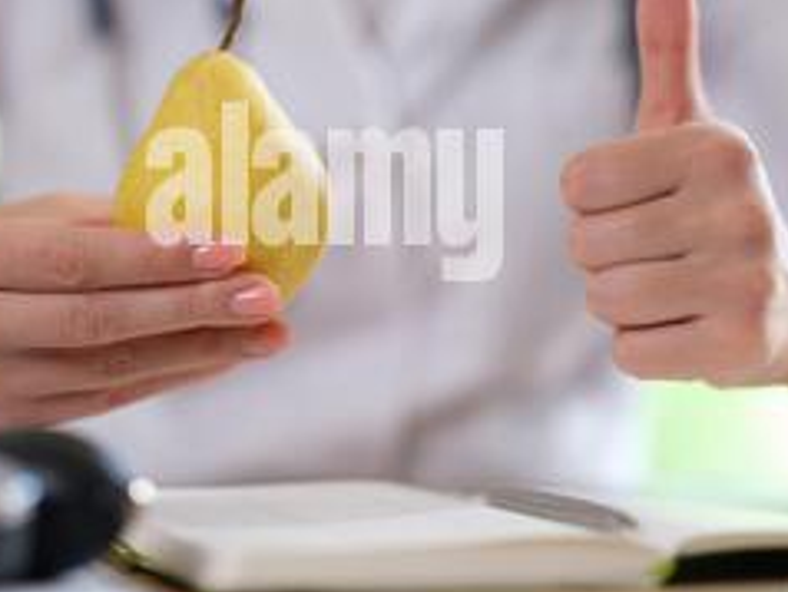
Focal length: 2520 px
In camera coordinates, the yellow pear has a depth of 80.0cm.
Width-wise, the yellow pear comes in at 6.6cm.
